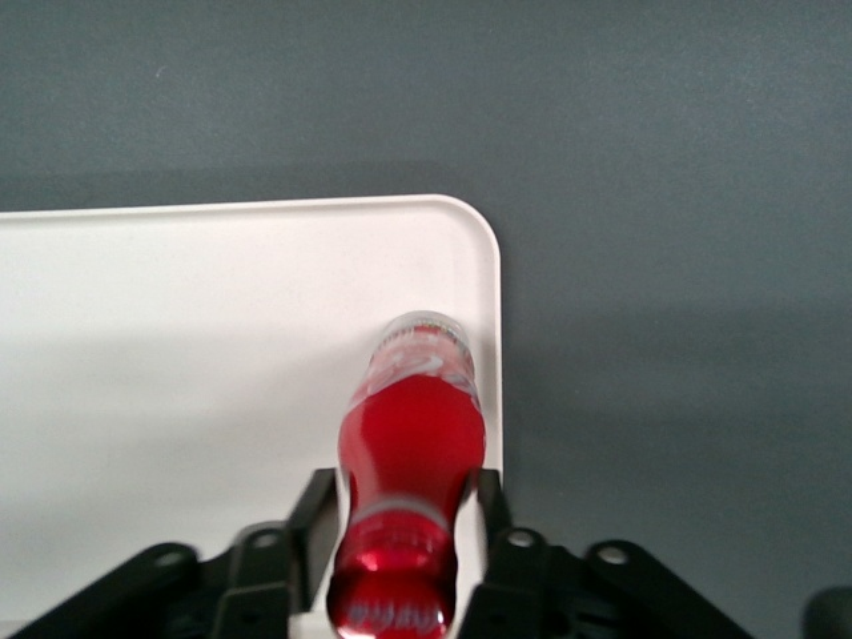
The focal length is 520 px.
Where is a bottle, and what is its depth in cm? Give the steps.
Location: (413, 431)
Opposite edges: (343, 472), (465, 481)
Size in pixels = sqrt((465 - 343)**2 + (481 - 472)**2) = 122 px
Actual size ~ 3.5 cm
Depth = focal length * actual size / size in pixels = 520 * 3.5 / 122 = 14.9 cm
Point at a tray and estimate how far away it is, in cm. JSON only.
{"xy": [188, 345], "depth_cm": 28.5}
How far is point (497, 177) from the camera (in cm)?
27.1
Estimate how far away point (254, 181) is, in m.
0.270
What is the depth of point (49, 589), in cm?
31.4
